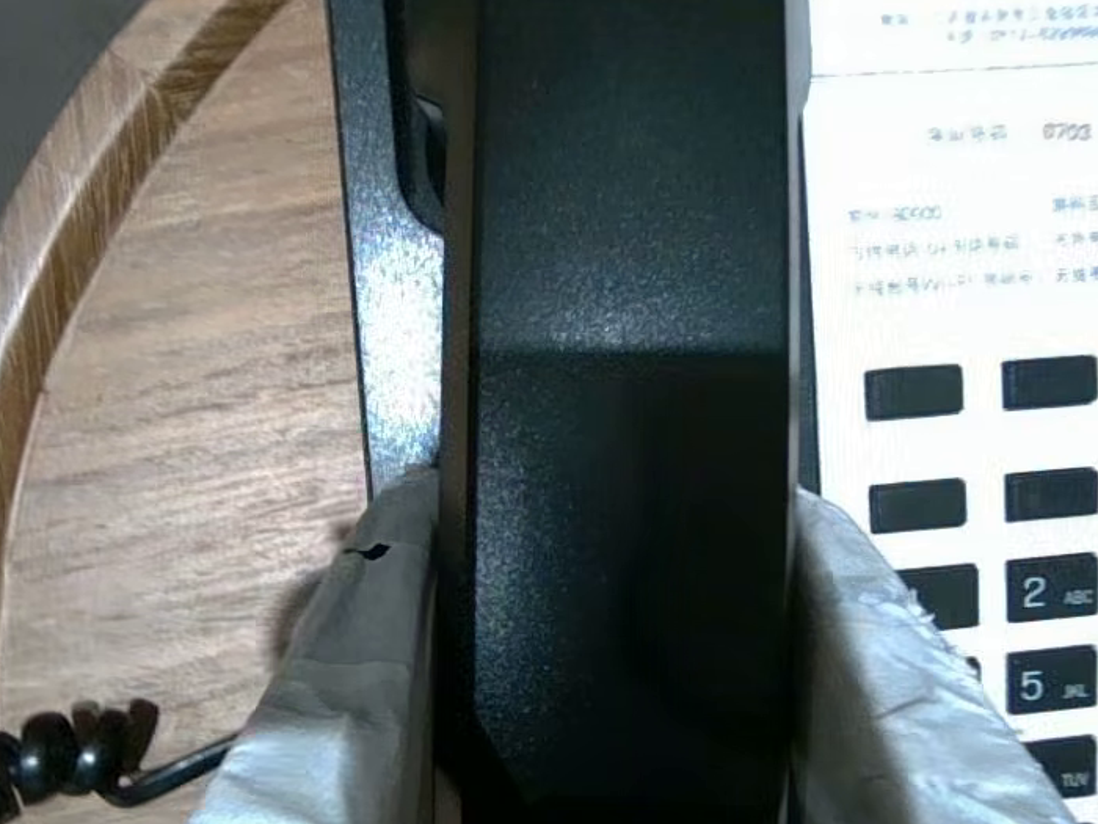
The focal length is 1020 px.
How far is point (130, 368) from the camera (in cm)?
20.1
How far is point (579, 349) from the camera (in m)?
0.093
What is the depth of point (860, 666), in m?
0.083
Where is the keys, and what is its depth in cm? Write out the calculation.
Location: (1089, 595)
Opposite edges: (1007, 591), (1097, 584)
Apparent size = √((1097 - 1007)² + (591 - 584)²) = 90 px
True size ≈ 1.7 cm
Distance = focal length × true size / apparent size = 1020 × 1.7 / 90 = 19.3 cm
